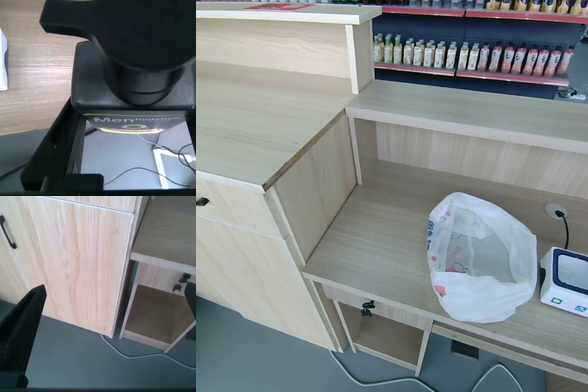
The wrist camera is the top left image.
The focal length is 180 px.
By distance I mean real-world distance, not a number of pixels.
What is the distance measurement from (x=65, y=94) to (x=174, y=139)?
1.119 meters

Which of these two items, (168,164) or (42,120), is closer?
(42,120)

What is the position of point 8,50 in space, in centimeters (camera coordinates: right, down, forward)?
(-19.8, -10.6, 41.8)

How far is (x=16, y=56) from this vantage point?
42.1 centimetres

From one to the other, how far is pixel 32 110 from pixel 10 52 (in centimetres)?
14.0

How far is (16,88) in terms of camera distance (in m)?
0.412

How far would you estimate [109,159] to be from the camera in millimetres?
1152

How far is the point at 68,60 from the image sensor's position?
46.0 centimetres

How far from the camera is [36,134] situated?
106.9cm

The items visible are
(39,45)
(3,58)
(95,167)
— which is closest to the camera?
(3,58)

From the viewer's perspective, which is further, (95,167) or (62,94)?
(95,167)

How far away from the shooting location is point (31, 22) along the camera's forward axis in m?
0.445

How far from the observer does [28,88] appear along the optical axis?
0.420m

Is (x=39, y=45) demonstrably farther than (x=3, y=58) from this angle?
Yes

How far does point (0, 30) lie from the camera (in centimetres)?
35.8

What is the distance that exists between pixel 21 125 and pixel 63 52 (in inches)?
7.85

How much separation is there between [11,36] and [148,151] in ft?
3.696

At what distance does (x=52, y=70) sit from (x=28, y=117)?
0.403 feet

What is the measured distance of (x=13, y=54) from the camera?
0.420 meters

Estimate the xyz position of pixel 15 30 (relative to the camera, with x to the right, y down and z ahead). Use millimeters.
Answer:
(-189, -156, 429)

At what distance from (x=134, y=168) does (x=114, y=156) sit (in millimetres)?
176

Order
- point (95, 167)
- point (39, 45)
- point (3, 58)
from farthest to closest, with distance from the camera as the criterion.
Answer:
1. point (95, 167)
2. point (39, 45)
3. point (3, 58)

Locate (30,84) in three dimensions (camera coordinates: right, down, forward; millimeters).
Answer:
(-152, -30, 422)
